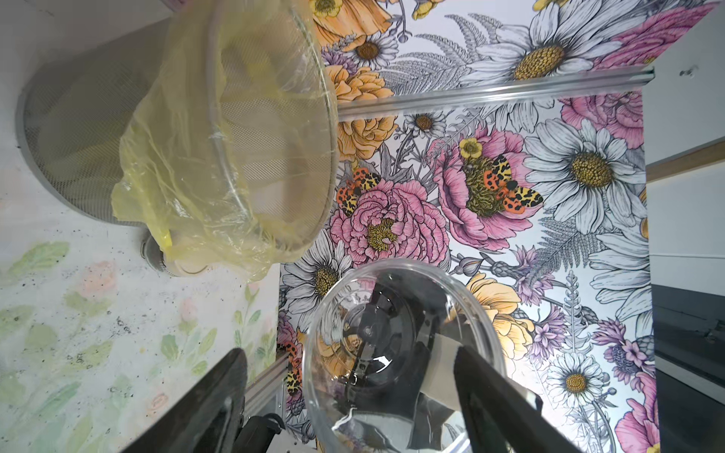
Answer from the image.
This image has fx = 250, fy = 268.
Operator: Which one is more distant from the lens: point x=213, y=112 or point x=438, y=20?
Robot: Point x=438, y=20
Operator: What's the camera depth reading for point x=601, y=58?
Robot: 59.8 cm
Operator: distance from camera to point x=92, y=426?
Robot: 33.4 cm
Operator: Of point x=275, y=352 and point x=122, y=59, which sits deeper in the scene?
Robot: Point x=275, y=352
